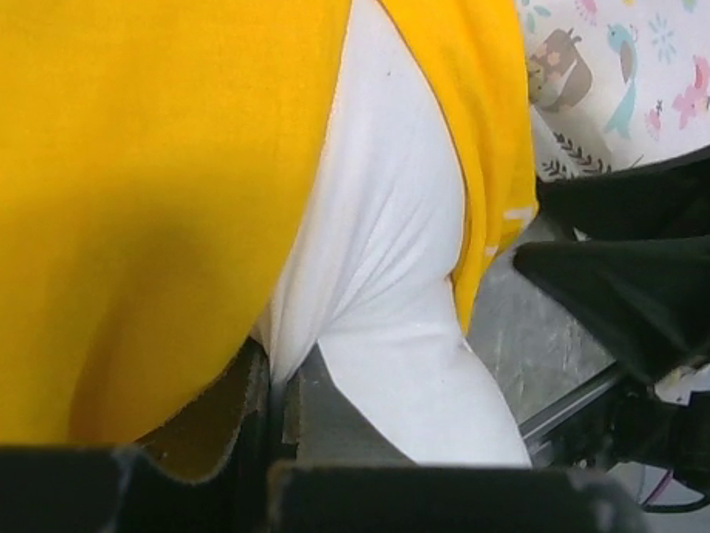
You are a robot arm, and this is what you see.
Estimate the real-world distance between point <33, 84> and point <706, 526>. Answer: 885 mm
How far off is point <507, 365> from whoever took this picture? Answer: 520 mm
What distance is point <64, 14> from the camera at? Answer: 121 mm
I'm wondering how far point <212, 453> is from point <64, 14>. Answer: 98 mm
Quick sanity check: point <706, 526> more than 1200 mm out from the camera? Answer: no
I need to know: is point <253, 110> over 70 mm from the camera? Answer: yes
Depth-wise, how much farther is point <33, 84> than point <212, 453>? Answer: 45 mm
